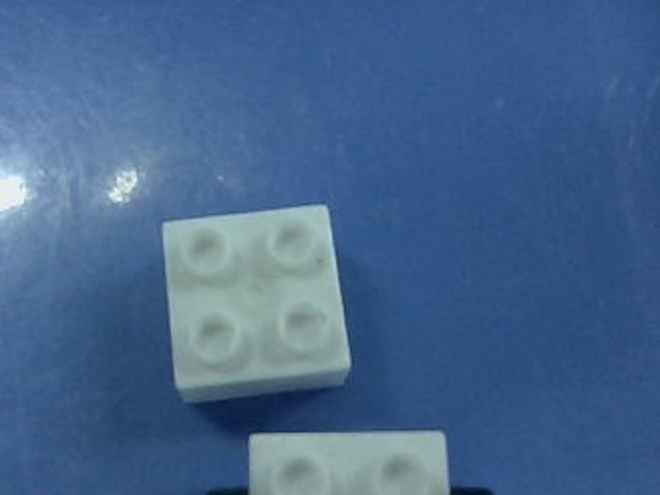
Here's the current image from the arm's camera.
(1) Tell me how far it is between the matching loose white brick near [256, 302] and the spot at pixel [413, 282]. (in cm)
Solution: Looks like 3.9 centimeters.
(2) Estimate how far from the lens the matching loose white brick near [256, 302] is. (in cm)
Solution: Estimated at 17.2 centimeters.
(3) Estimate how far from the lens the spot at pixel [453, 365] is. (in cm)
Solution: Estimated at 19.1 centimeters.
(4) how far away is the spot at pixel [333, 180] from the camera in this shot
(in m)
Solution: About 0.202 meters.
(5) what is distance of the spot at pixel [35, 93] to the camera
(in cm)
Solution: Its depth is about 20.4 centimeters.
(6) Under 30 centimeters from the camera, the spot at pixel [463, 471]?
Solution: Yes.
